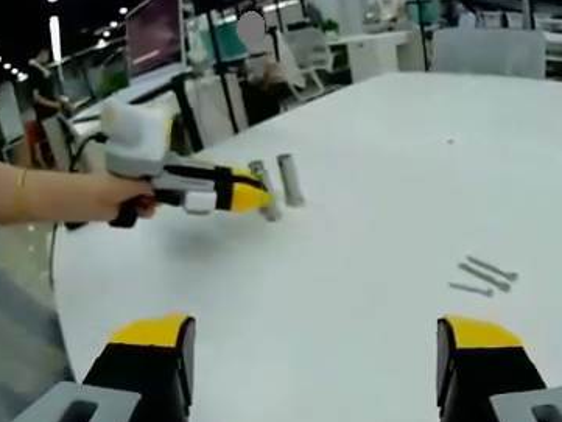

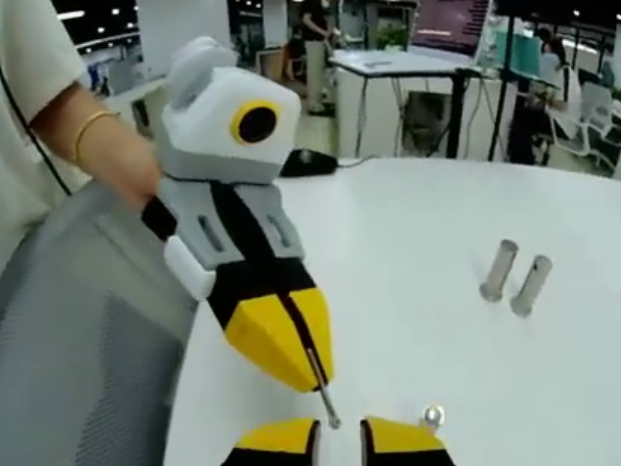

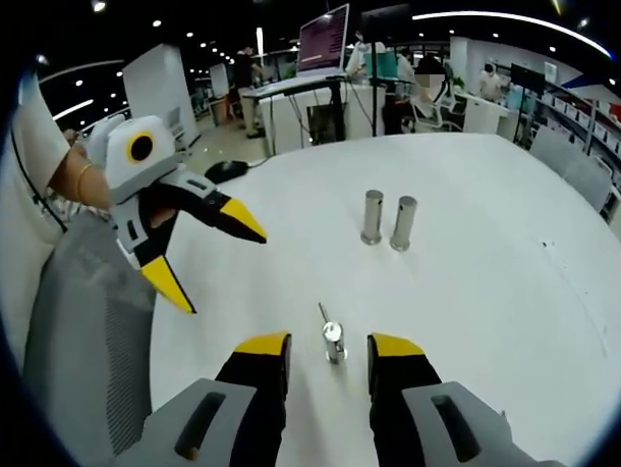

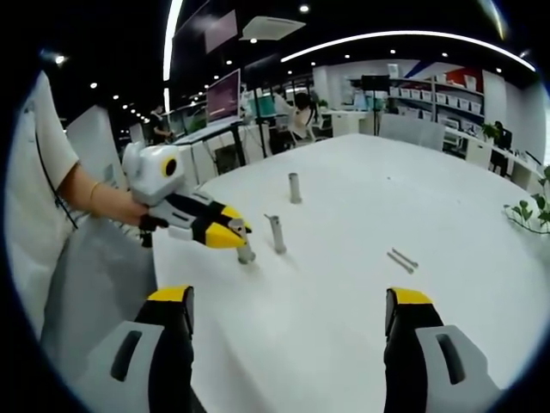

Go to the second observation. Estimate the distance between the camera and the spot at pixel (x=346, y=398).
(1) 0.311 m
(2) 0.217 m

(2)

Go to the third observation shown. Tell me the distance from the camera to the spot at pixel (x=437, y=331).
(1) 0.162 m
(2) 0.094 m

(1)

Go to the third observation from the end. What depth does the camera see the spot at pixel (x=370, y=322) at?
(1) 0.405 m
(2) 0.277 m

(2)

